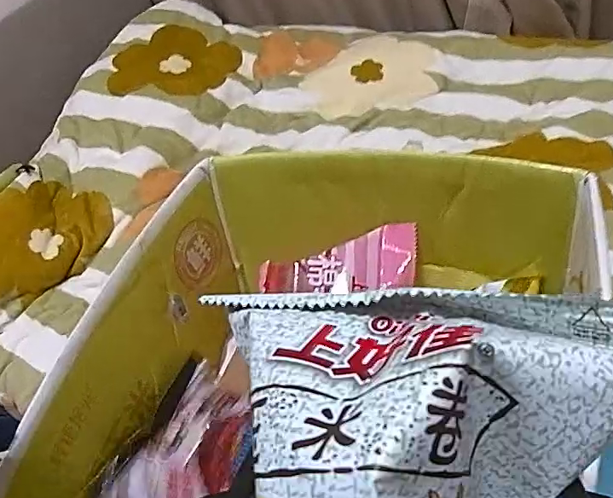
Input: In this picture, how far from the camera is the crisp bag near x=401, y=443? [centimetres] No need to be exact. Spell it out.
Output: Eight centimetres.
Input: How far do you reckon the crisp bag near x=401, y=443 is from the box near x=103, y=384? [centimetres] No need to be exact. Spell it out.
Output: Twenty-four centimetres.
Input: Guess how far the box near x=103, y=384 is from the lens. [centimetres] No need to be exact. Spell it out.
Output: Twenty-eight centimetres.
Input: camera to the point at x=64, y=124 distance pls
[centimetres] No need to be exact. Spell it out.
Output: One hundred three centimetres.
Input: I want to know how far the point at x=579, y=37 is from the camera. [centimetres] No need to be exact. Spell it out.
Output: One hundred five centimetres.
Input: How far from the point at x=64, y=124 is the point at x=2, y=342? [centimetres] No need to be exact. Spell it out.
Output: Fifty centimetres.
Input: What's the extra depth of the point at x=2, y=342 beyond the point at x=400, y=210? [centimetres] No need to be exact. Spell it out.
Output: Forty-four centimetres.
